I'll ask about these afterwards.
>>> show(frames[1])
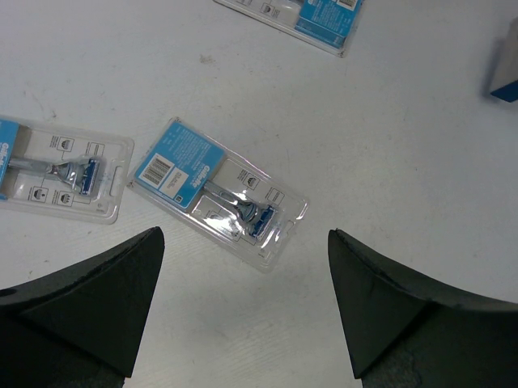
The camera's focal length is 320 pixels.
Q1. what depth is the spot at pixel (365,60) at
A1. around 43.1 cm

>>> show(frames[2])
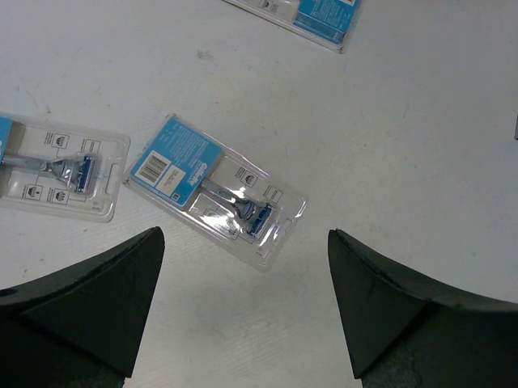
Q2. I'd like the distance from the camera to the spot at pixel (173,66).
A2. around 38.8 cm

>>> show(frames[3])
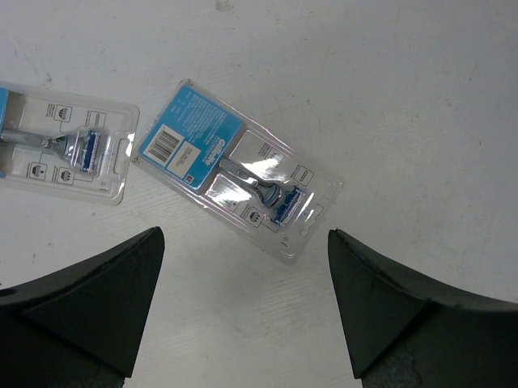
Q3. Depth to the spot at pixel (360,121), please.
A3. around 32.7 cm

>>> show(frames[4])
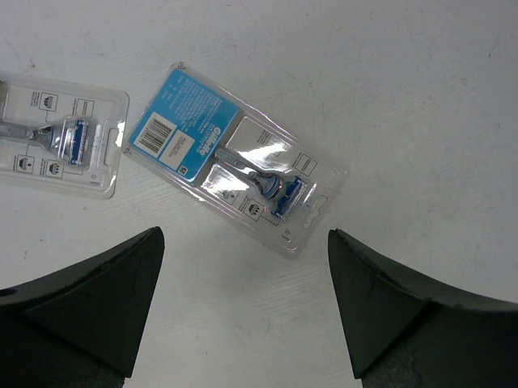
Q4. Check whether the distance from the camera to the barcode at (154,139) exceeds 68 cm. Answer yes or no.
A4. no

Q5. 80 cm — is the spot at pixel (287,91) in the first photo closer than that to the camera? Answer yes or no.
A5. yes

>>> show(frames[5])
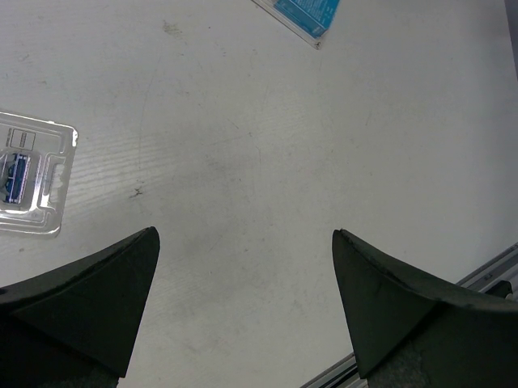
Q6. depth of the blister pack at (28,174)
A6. around 27.0 cm

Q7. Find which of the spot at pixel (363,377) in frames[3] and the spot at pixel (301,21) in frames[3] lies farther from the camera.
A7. the spot at pixel (301,21) in frames[3]

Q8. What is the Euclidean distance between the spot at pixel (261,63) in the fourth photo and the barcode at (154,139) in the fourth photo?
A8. around 12.3 cm

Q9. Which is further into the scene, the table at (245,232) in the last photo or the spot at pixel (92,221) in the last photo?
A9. the table at (245,232) in the last photo

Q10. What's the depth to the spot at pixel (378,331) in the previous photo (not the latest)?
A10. around 8.9 cm

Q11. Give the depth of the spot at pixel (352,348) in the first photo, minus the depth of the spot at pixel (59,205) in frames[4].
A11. -18.6 cm

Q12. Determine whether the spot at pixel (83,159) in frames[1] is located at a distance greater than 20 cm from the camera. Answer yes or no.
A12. yes

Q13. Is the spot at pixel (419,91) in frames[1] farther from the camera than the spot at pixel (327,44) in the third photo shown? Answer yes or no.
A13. yes

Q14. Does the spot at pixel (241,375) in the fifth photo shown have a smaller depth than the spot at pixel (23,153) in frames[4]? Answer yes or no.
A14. no

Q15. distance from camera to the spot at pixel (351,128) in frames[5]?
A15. around 42.2 cm

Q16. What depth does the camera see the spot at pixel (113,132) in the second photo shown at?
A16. around 36.4 cm

